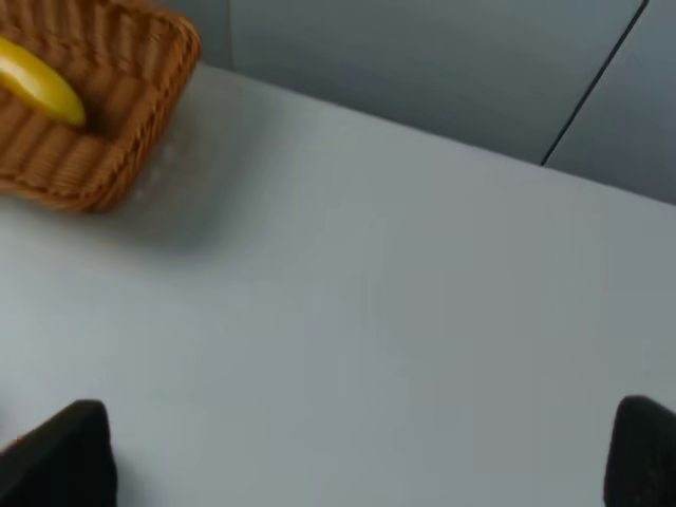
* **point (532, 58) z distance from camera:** 60.3cm
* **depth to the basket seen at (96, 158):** 51.0cm
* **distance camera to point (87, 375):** 47.6cm
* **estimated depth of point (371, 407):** 48.2cm
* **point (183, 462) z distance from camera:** 45.5cm
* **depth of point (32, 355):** 48.0cm
